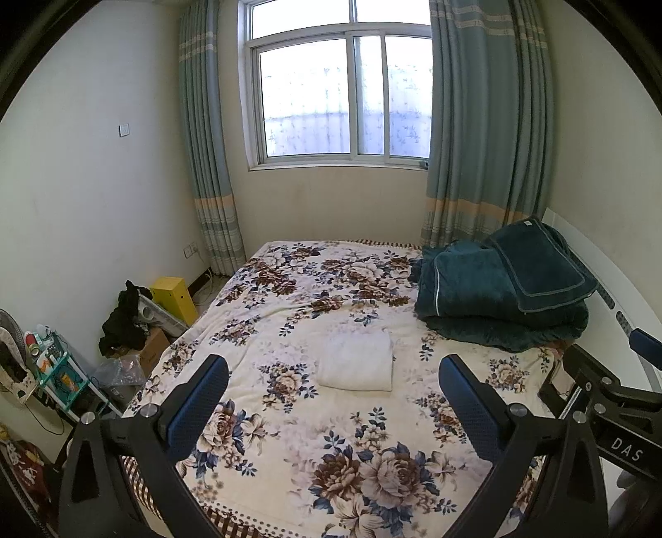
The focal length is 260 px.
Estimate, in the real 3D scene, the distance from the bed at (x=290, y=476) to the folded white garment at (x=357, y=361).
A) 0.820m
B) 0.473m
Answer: B
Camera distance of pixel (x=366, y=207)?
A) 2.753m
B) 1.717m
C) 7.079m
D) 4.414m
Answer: B
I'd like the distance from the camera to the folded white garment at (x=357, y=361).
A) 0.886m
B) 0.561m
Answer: A
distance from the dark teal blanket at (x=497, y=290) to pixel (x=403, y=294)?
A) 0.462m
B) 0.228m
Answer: A
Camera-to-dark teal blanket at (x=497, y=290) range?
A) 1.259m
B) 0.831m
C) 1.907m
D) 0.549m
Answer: B
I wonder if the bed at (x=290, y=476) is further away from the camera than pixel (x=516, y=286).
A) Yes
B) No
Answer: B
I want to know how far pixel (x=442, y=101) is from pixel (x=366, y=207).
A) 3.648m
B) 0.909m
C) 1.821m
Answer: B
